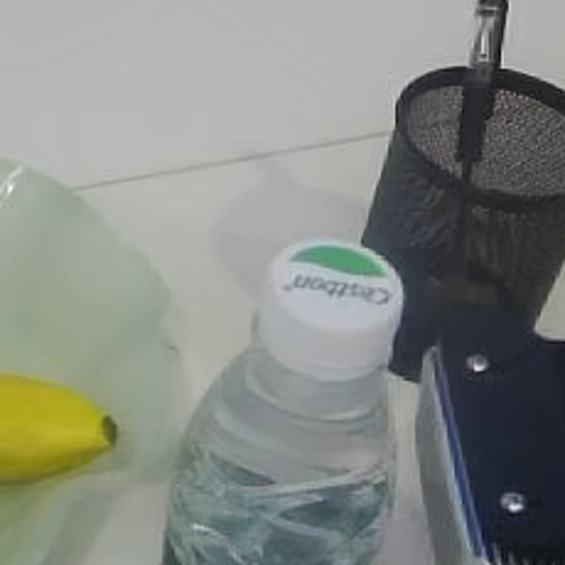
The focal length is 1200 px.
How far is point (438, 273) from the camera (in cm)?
46.5
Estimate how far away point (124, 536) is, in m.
0.434
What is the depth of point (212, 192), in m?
0.578
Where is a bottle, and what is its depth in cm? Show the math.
Pixel: (278, 502)
Edges: (182, 452), (389, 504)
Size in pixels = √((389 − 182)² + (504 − 452)²) = 213 px
Physical size ≈ 5.5 cm
Distance from the camera = focal length × physical size ÷ size in pixels = 1200 × 5.5 ÷ 213 = 31.0 cm
